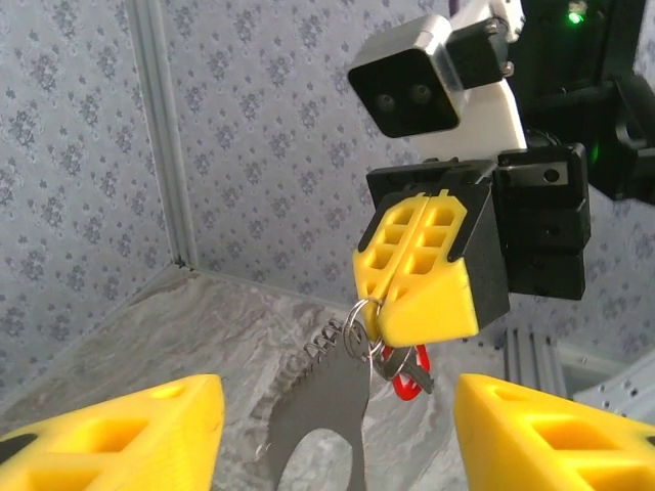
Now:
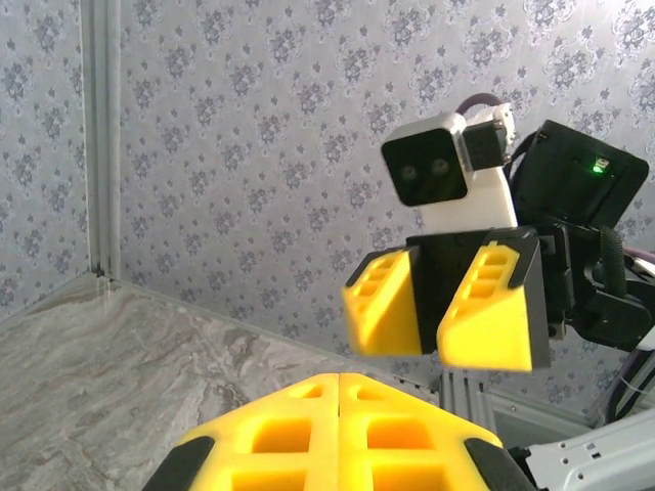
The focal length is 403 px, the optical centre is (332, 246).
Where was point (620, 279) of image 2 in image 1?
moved
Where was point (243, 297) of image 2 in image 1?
[307, 273]
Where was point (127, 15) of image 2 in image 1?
[169, 30]
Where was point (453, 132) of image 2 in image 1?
moved
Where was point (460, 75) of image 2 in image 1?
hidden
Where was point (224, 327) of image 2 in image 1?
[292, 303]
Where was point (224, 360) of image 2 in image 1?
[295, 332]
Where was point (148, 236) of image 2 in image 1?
[217, 227]
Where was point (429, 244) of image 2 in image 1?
moved
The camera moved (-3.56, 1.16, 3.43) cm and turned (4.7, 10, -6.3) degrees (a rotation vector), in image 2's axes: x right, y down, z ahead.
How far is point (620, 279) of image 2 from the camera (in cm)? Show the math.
In image 1: it moved, so can't triangulate
Depth ≈ 26.5 cm
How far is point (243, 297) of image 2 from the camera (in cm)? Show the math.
In image 1: (307, 273)
Lens distortion: small
With the camera's turn undone = (307, 273) rotated by (-4.7, -10, 6.3) degrees = (230, 301)
Disparity in x = 230 − 243 = -13 px
Pixels from centre = 230 − 332 = -102 px
Depth = (focal length × move right − pixels from centre × move ahead) ÷ disparity = (403 × (-3.56) − (-102) × 3.43) ÷ (-13) = (-1434.68 − (-349.86)) ÷ (-13) = -1084.82 ÷ (-13) = 83.4 cm
